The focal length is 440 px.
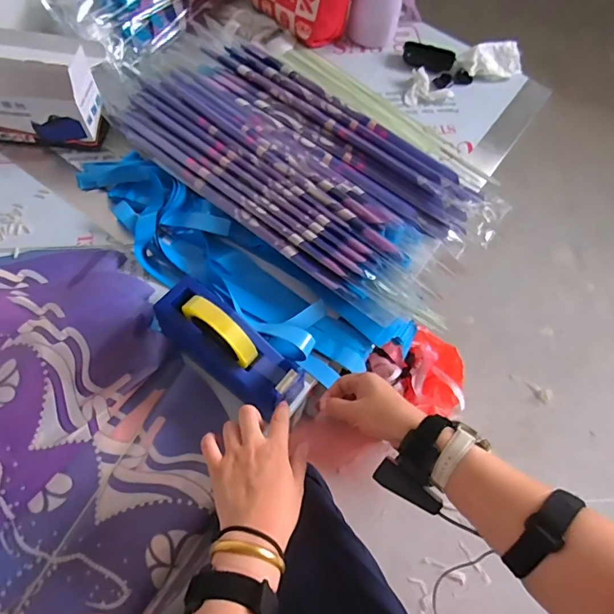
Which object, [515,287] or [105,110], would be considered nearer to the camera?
[105,110]

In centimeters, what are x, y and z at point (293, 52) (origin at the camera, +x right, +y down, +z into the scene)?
(-2.9, -54.5, 95.2)

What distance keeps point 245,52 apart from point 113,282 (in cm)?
52.0

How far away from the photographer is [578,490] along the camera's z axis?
1026mm

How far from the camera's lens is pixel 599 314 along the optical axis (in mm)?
1296

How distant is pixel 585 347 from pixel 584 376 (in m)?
0.102

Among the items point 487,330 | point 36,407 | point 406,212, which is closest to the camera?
point 36,407

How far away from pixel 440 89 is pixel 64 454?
3.070ft

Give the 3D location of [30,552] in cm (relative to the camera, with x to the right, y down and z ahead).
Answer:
(-31.2, 27.6, 50.1)

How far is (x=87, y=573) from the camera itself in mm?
498

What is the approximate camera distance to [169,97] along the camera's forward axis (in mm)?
782

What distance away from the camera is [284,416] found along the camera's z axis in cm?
48.6

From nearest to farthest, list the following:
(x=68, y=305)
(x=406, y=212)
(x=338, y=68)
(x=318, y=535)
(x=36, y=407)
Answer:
1. (x=318, y=535)
2. (x=36, y=407)
3. (x=68, y=305)
4. (x=406, y=212)
5. (x=338, y=68)

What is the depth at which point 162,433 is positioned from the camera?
1.879 ft

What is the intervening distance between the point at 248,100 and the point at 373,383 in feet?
1.903

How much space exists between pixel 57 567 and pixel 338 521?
319 millimetres

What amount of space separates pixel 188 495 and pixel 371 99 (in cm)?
79.8

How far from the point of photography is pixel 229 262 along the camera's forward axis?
2.286ft

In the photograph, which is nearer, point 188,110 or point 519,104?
point 188,110

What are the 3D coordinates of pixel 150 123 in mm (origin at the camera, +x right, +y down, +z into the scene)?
(-268, -314, 761)

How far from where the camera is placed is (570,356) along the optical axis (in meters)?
1.216

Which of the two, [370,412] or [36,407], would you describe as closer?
[370,412]

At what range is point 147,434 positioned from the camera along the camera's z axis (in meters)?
0.572
